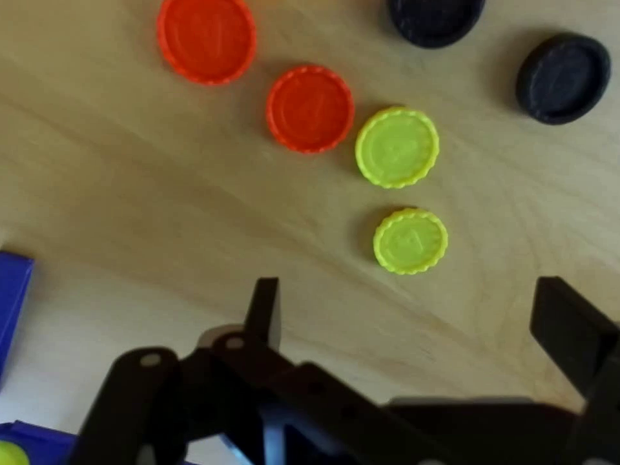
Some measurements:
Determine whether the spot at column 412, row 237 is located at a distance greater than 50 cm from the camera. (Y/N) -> N.
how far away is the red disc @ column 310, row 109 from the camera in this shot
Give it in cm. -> 17.2 cm.
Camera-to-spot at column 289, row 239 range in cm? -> 20.9 cm.
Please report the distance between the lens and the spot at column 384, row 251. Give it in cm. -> 20.8 cm.
